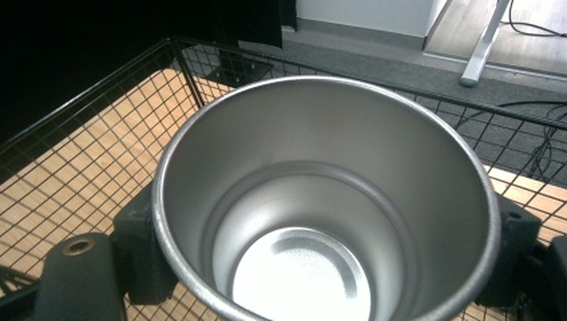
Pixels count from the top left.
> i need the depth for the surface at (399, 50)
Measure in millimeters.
about 1538 millimeters
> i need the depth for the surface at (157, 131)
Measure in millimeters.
about 441 millimeters
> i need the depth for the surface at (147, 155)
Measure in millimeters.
about 408 millimeters
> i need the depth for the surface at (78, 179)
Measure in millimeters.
about 389 millimeters
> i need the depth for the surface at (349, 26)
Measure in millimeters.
about 1639 millimeters
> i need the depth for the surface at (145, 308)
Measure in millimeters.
about 262 millimeters
